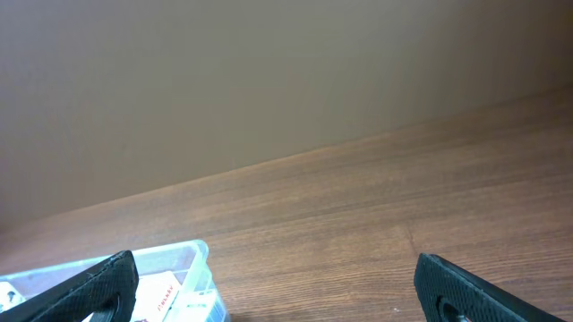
Next: the surface at column 449, row 112 or the surface at column 404, row 288, which is closer to the camera?
The closer one is the surface at column 404, row 288.
How far away does the surface at column 491, row 166 sit from the point where this was shot?
I'd say 40.8 centimeters.
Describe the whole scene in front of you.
A brown wood-grain surface stretches out in front of a plain, greyish-brown backdrop. A pale plastic container with some whitish things inside sits at the lower left. The dark tips of my gripper reach in from the bottom of the view.
Is the surface at column 368, row 283 nearer to the camera than the surface at column 223, row 257, or the other way round?
The surface at column 368, row 283 sits closer.
I need to know: is the plain wall @ column 269, row 72 over 30 centimeters from the camera?
Yes.
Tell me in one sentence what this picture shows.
It shows a mostly bare wooden surface with a pale container in one corner, seen from between my gripper's dark fingers.
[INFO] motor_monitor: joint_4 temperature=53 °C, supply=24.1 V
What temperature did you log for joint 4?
53 °C
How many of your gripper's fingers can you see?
I can see two of my gripper's fingers.
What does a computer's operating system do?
It manages the computer's hardware and lets other programs run on it.
